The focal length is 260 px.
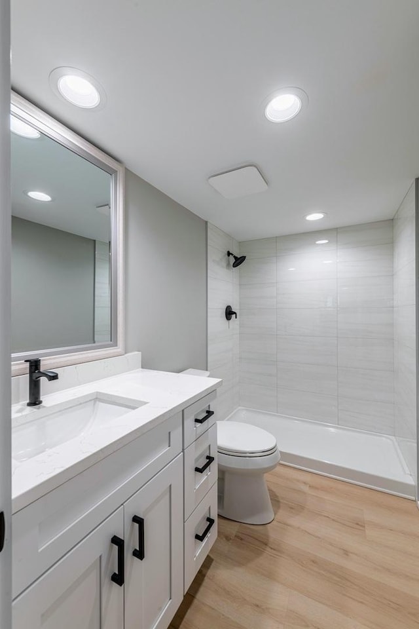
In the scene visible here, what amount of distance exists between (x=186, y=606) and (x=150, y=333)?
4.43 ft

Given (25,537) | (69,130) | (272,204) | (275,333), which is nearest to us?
(25,537)

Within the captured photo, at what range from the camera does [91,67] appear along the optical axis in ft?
3.12

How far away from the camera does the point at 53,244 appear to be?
1.25 meters

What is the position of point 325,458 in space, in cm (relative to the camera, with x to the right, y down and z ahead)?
(97, 121, 221)

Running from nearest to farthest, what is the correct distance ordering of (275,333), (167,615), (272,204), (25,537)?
1. (25,537)
2. (167,615)
3. (272,204)
4. (275,333)

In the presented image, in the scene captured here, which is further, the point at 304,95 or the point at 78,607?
the point at 304,95

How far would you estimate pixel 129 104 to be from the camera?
111cm

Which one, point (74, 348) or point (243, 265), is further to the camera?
point (243, 265)

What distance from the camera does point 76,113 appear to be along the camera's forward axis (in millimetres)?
1159

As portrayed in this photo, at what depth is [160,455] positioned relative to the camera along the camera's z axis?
2.98 ft

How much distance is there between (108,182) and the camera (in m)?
1.50

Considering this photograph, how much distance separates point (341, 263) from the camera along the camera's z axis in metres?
2.73

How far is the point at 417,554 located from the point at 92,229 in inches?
99.2

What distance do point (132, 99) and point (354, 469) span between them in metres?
2.72

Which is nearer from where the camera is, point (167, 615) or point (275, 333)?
point (167, 615)

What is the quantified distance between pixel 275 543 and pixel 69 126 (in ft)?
8.00

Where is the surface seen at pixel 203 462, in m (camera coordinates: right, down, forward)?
(-0.03, 0.69, 1.23)

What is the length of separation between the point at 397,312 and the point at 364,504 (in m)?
1.55

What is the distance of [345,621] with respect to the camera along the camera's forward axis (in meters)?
1.11

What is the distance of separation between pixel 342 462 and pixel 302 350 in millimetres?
1112

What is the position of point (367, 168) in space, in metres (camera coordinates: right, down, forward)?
(0.98, -0.90, 1.62)

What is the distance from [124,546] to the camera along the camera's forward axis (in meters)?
0.74
